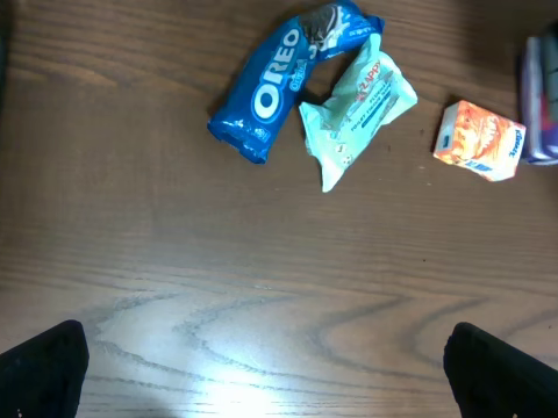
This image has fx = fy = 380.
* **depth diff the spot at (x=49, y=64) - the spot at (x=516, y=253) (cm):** -7.6
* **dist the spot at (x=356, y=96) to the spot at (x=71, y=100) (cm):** 24.3
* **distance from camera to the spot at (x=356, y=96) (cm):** 31.4
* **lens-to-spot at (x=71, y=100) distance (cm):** 31.9
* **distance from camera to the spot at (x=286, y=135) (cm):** 35.2
